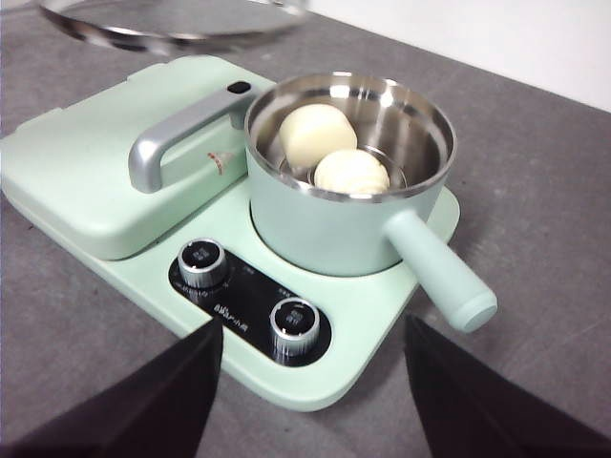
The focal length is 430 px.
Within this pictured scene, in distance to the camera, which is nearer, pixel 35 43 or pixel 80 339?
pixel 80 339

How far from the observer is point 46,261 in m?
0.385

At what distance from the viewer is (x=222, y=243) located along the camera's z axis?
343mm

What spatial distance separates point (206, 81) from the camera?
1.473 feet

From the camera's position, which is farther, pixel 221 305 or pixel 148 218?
pixel 148 218

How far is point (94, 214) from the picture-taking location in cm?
31.3

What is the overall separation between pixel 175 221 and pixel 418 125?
0.688 feet

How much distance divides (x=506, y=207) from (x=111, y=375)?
16.37 inches

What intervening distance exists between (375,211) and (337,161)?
62 mm

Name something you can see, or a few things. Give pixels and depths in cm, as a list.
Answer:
- ribbed dome (352, 172): 31.1 cm
- smooth cream block (315, 134): 34.5 cm

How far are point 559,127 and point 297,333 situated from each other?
517 mm

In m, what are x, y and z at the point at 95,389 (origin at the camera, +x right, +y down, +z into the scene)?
(-0.157, 0.118, 0.313)

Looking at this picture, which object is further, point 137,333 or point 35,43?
point 35,43

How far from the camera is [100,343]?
33.7 cm

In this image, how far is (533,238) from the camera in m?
0.448

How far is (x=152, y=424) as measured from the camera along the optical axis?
3.14 inches

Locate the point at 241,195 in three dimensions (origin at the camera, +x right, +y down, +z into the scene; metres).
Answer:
(-0.064, -0.029, 0.383)

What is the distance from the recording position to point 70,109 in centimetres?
40.5
